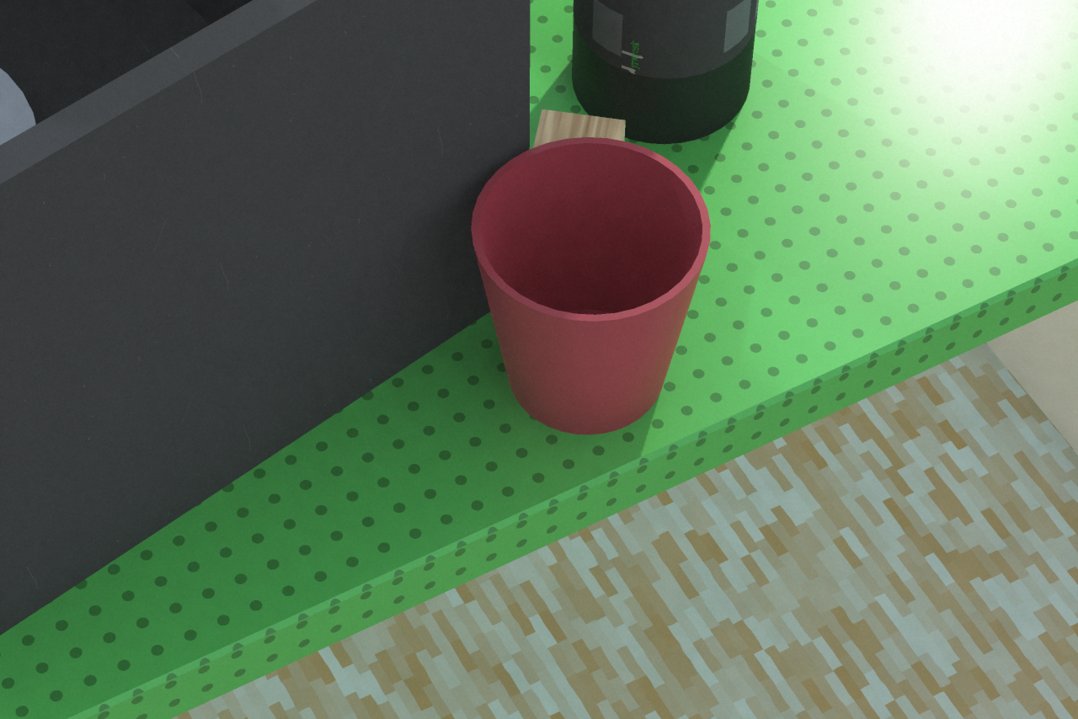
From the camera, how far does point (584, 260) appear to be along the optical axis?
1.034 meters

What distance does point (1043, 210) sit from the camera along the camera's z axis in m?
1.090

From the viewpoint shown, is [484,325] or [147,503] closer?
[147,503]

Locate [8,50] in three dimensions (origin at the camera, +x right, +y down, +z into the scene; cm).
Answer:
(-22.7, -13.2, 113.6)

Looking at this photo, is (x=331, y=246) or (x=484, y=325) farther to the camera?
(x=484, y=325)

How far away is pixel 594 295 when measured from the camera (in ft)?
3.433

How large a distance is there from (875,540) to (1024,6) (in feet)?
2.565

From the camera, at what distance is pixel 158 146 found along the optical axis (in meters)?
0.846

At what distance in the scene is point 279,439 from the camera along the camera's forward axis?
100.9cm

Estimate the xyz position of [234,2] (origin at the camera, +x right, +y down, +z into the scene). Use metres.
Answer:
(-0.127, -0.149, 1.112)

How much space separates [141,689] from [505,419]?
0.577ft

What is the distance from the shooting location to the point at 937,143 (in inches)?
43.76

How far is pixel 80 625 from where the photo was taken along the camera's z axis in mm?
968

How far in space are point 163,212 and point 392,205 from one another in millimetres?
114

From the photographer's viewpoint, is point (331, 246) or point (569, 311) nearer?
point (331, 246)

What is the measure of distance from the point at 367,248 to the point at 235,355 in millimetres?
62

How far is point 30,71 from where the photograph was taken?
1.129m
